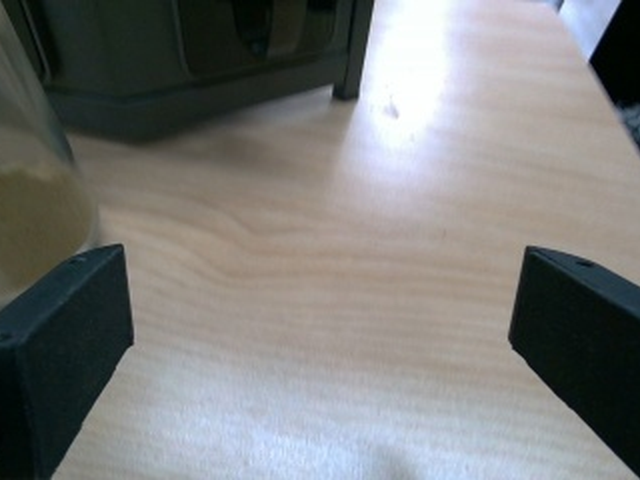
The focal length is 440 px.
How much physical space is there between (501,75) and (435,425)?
0.731 feet

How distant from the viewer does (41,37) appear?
13.7 cm

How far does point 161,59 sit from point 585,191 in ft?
0.572

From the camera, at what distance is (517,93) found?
0.249 meters

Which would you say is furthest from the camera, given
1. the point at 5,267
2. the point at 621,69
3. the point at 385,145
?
the point at 621,69

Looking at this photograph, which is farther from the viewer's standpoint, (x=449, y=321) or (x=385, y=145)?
(x=385, y=145)

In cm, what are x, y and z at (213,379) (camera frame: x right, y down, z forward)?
(-2.8, 3.6, 11.2)

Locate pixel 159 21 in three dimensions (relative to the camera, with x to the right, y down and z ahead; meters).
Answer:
(-0.054, -0.074, 0.142)

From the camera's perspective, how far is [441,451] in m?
0.105

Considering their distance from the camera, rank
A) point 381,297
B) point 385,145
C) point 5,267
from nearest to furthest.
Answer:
1. point 5,267
2. point 381,297
3. point 385,145

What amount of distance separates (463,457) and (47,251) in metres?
0.114

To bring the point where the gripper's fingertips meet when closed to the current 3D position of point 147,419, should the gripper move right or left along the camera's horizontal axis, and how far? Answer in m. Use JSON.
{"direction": "left", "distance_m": 0.041}

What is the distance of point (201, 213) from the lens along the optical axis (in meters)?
0.157

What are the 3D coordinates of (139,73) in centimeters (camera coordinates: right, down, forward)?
(-6.4, -5.9, 14.9)

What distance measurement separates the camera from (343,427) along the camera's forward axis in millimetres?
107

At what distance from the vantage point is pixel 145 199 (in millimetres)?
159

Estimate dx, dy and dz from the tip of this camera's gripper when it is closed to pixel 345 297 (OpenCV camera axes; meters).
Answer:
(0.009, 0.011, 0.023)

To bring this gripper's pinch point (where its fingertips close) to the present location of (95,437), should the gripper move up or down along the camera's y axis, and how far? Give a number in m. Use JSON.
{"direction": "down", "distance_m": 0.040}

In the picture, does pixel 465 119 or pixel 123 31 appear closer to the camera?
pixel 123 31

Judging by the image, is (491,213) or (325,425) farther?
(491,213)

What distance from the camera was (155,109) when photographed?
16.1cm

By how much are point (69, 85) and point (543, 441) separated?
0.183 m

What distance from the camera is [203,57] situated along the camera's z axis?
15.8cm

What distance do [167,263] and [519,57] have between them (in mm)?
260

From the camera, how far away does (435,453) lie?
0.105 meters

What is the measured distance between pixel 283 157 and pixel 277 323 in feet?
0.279

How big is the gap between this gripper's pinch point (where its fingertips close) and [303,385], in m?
0.031
